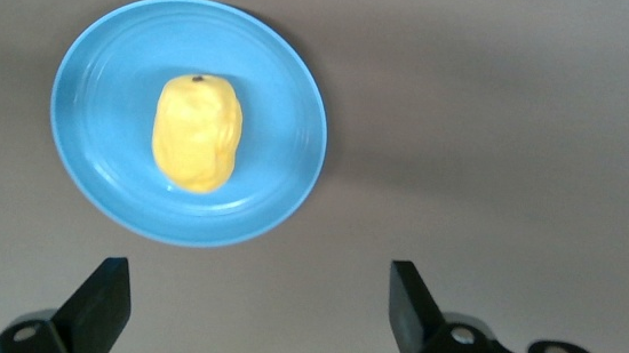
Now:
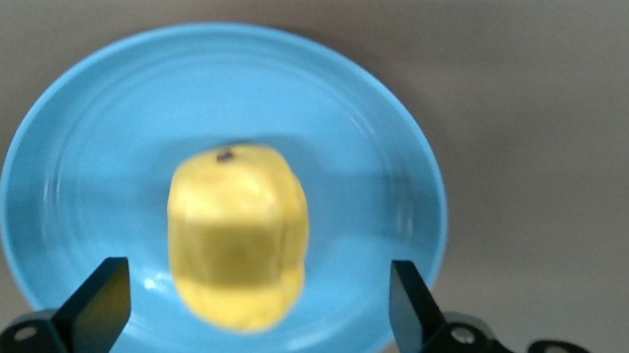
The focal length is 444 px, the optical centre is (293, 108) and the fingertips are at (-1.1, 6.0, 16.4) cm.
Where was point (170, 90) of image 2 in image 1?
[173, 34]
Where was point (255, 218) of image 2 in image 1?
[207, 117]
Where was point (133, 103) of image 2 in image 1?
[148, 37]
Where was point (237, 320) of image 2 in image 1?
[186, 179]
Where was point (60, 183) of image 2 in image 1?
[93, 74]
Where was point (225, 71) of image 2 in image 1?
[209, 29]
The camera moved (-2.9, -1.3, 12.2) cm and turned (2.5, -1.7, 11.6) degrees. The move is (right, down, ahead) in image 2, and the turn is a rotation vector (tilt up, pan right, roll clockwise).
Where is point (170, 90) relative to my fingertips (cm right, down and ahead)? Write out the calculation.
In image 1: (173, 34)
Lens distortion: small, but the shift is too small to rely on once the turn is undone
Depth by eye ≈ 19.3 cm
Right of the camera = (x - centre x) × depth / focal length = (170 - 293) × 19.3 / 444 = -5.3 cm
Down from the camera = (y - centre y) × depth / focal length = (90 - 108) × 19.3 / 444 = -0.8 cm
Offset = (right, down, depth) - fingertips = (-5.3, -0.8, 19.3) - (-1.1, 6.0, 16.4) = (-4.2, -6.8, 2.9) cm
Is that point where the fingertips would close? no
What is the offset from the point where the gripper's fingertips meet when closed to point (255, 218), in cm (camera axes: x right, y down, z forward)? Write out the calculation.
In image 1: (207, 117)
Lens distortion: small
Corrected for the turn = (207, 117) rotated by (-2.5, 1.7, -11.6) degrees = (226, 152)
Disparity in y = 152 - 218 = -66 px
Pixels from centre = 152 - 108 = 44 px
Depth = (focal length × move down - pixels from centre × move ahead) / disparity = (444 × (-1.3) - 44 × 12.2) / (-66) = (-577.2 - 536.8) / (-66) = -1114 / (-66) = 16.9 cm
Right of the camera = (x - centre x) × depth / focal length = (255 - 293) × 16.9 / 444 = -1.4 cm
Down from the camera = (y - centre y) × depth / focal length = (218 - 108) × 16.9 / 444 = 4.2 cm
Offset = (right, down, depth) - fingertips = (-1.4, 4.2, 16.9) - (-1.1, 6.0, 16.4) = (-0.3, -1.8, 0.5) cm
Is that point where the fingertips would close? maybe
